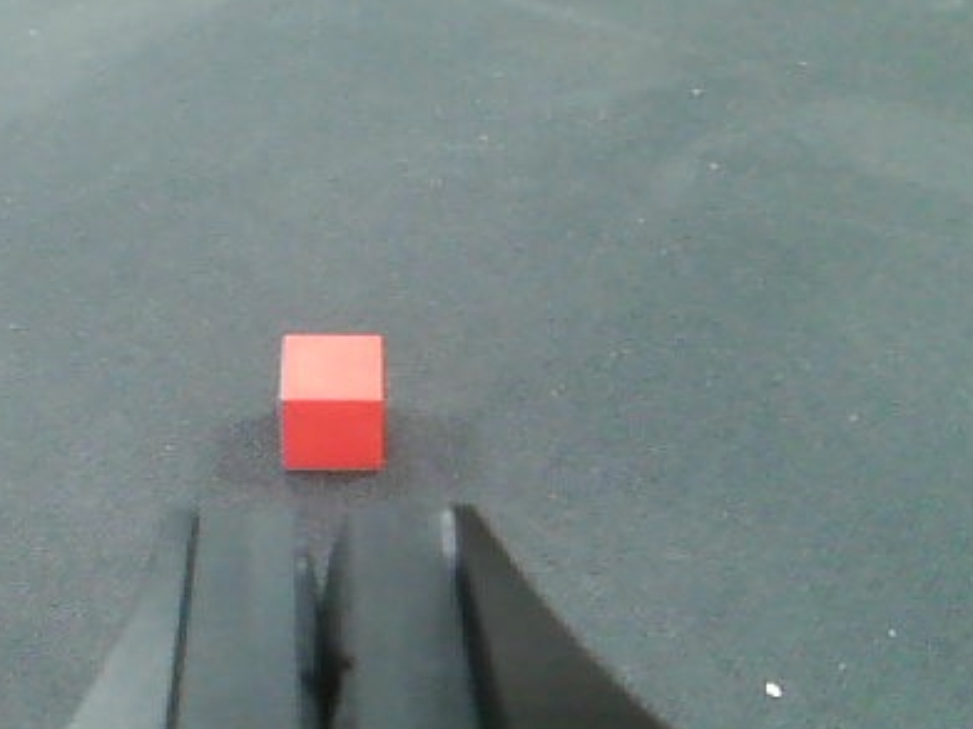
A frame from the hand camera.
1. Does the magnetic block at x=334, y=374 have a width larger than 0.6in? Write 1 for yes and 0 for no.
1
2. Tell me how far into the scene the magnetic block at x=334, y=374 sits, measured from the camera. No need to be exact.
about 42cm
